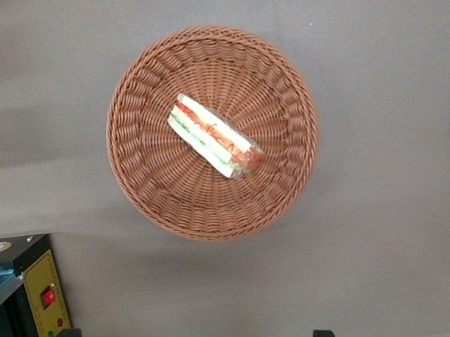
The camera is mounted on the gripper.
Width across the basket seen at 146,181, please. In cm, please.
about 29.0cm
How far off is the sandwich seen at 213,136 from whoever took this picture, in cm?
about 50.1cm
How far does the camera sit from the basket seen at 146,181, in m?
about 0.589m
